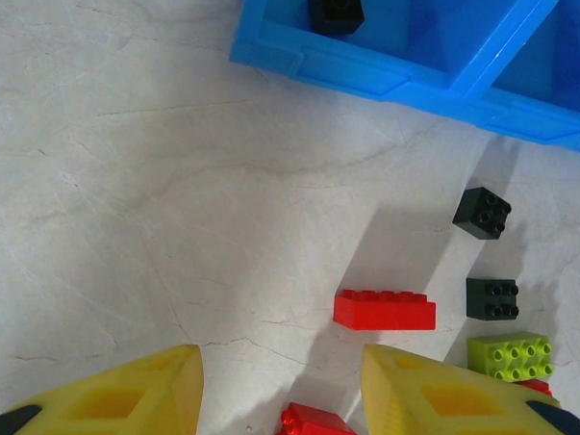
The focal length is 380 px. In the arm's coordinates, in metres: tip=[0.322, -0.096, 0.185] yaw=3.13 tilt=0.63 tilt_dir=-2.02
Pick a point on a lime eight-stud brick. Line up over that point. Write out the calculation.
Lime eight-stud brick: pixel (517, 356)
Spot straight below the gripper: (205, 302)
Offset right in the image: about 0.235 m
Offset up in the image: about -0.048 m
Image right, in the arm's axes = (cos(yaw), sin(yaw)) = (cos(3.13), sin(3.13)) = (-1.000, 0.012)
Image up, in the arm's axes = (-sin(yaw), cos(yaw)) = (-0.012, -1.000)
Move = offset right * image right + offset up * image up = 0.235 * (-1.000, 0.012) + (-0.048) * (-0.012, -1.000) = (-0.234, 0.051) m
Goal = tip + move = (0.322, -0.096) + (-0.234, 0.051) = (0.088, -0.045) m
Length of the move = sqrt((-0.234)^2 + 0.051^2) = 0.239 m
Lined up to begin with (within 0.02 m)? 0.239 >= 0.02, so no
